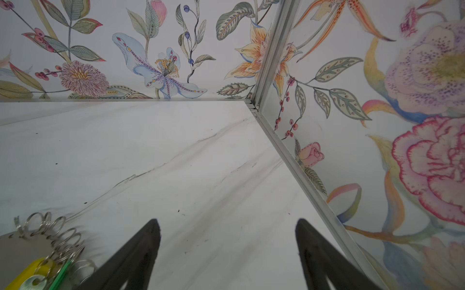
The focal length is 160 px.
What's the sideways correction so the jaws line up with the yellow-tagged key? Answer in a sentence.
That's 185 millimetres to the left.
To center the gripper's aim on the yellow-tagged key, which vertical direction in the camera picture? Answer in a sentence.
It has to go down to point at the yellow-tagged key.
